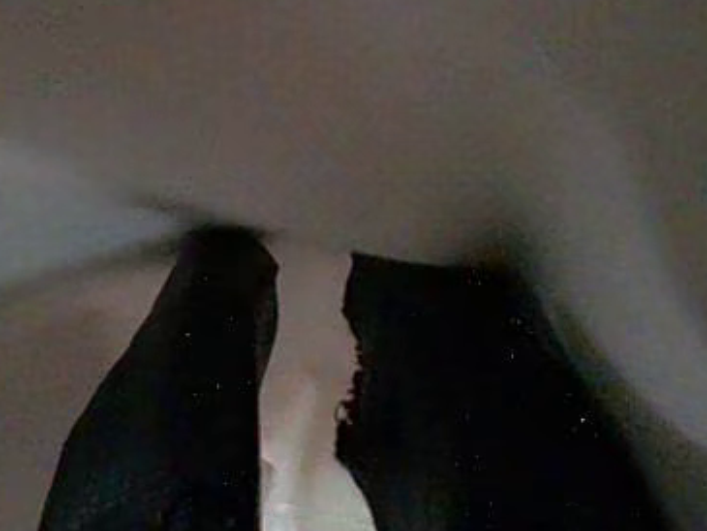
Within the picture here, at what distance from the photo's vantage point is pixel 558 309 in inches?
2.68

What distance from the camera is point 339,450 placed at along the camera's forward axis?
81mm

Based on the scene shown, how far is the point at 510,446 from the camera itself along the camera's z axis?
62mm

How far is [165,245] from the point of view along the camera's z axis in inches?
3.33

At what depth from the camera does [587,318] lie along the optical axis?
0.067 m

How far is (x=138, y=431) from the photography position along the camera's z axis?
0.203 feet

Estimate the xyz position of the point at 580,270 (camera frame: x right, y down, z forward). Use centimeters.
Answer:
(1.8, 0.0, 6.7)

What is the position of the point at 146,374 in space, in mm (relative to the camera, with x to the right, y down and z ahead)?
(-18, 9, 66)

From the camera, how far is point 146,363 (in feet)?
0.219

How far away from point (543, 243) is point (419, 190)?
0.011 meters

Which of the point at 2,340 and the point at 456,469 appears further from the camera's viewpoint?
the point at 2,340

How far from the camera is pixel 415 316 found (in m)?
0.068

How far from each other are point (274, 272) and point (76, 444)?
0.026 m

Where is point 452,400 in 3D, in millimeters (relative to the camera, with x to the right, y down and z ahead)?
(7, 10, 64)

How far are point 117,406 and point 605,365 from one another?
40 mm

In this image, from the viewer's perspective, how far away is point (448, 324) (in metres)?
0.068

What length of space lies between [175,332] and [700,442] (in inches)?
1.69

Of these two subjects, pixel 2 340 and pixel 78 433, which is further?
pixel 2 340

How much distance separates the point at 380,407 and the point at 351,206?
0.058ft
